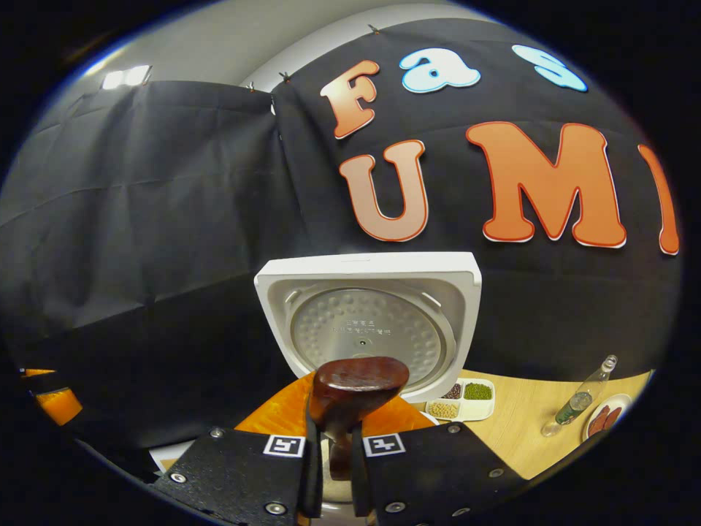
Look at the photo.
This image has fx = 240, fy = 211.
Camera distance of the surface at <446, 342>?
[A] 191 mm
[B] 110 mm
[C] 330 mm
A
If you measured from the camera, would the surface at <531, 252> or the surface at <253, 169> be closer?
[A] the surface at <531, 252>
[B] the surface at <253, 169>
A
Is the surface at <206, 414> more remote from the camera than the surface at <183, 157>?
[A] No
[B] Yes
B
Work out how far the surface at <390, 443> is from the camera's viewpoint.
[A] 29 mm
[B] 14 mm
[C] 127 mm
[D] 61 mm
D
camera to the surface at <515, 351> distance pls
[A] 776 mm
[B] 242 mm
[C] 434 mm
C
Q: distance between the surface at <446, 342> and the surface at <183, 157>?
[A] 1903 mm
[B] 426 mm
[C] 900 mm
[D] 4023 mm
C
